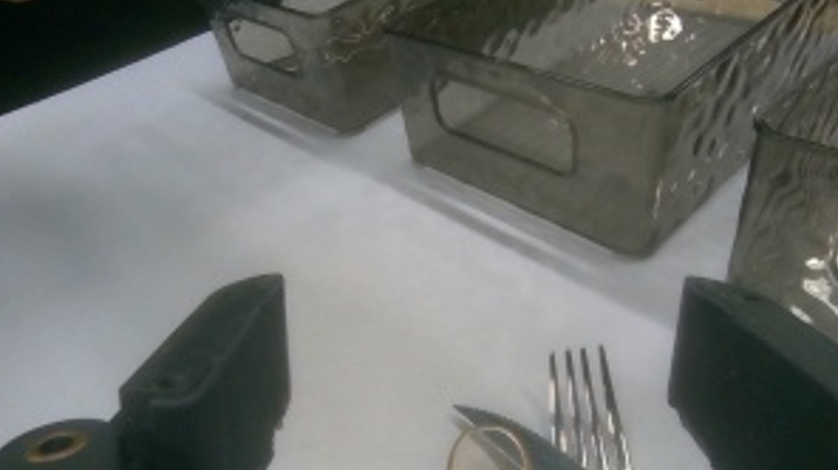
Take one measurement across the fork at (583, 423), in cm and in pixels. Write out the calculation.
Physical size ≈ 2.3 cm
Endpoints: (553, 431), (619, 415)
Size in the image = √((619 - 553)² + (431 - 415)²) = 68 px
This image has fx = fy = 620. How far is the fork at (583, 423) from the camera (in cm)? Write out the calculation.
Depth = focal length · physical size / size in the image = 620 · 2.3 / 68 = 21.0 cm
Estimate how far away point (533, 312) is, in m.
0.25
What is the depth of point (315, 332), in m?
0.26
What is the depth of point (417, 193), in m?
0.33
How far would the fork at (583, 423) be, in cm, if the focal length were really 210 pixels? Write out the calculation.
Depth = focal length · physical size / size in the image = 210 · 2.3 / 68 = 7.1 cm
